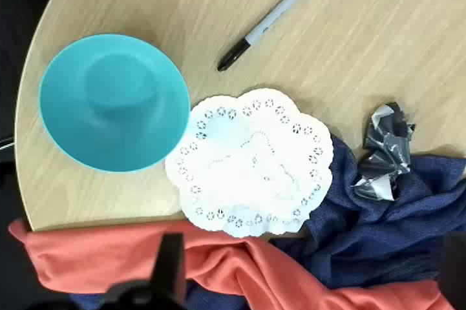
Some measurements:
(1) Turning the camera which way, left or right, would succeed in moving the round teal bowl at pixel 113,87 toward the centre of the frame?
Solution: Left
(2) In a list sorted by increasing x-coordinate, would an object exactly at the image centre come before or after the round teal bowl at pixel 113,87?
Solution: After
